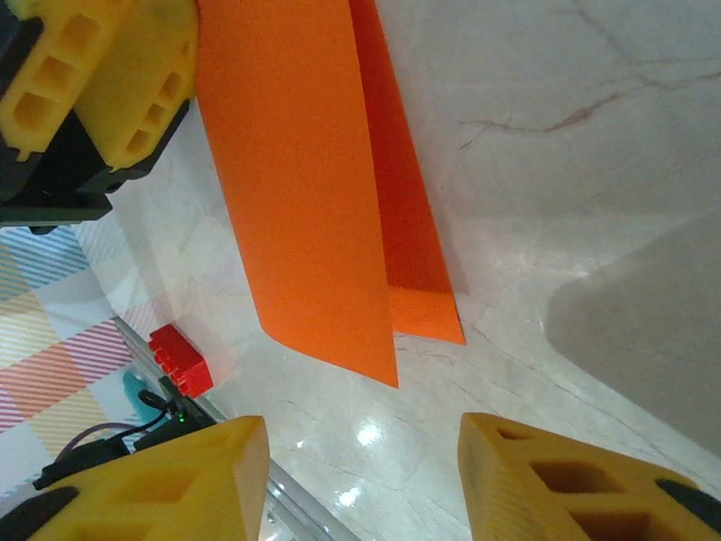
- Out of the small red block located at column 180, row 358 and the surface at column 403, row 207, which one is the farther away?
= small red block located at column 180, row 358
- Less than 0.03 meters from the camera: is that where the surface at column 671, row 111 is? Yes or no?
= No
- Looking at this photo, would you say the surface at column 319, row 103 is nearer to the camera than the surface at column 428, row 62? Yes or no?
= No
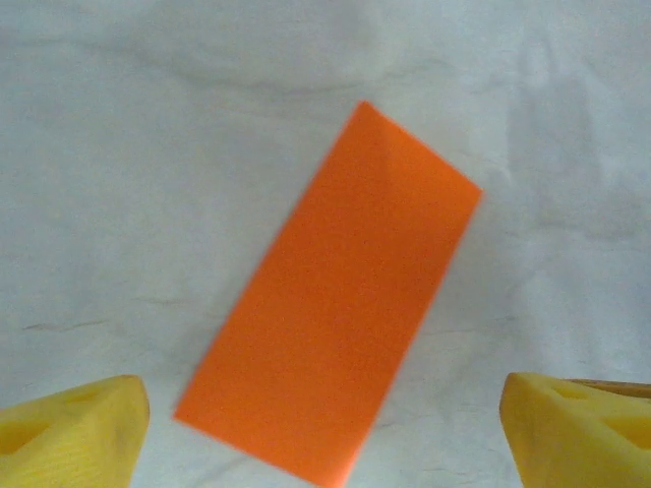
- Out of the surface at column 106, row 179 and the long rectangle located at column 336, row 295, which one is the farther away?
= long rectangle located at column 336, row 295
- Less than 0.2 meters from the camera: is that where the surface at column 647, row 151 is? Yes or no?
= No
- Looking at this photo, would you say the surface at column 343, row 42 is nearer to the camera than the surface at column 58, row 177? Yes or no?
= No
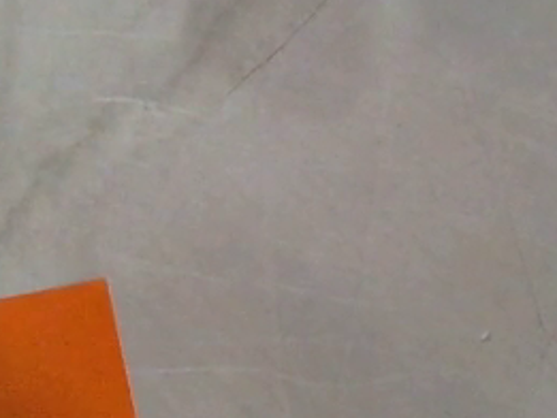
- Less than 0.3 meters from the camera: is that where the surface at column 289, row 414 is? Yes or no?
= Yes
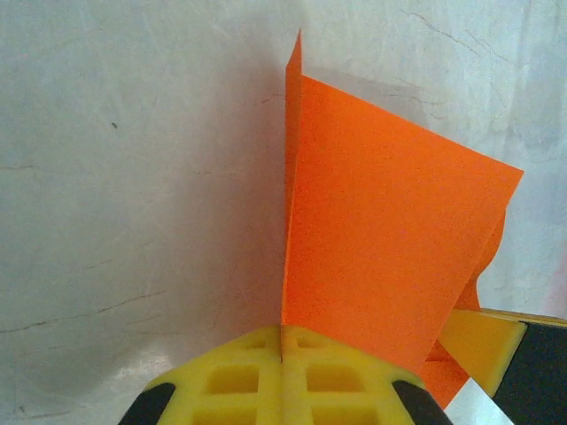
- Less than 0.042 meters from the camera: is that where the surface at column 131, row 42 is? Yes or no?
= No
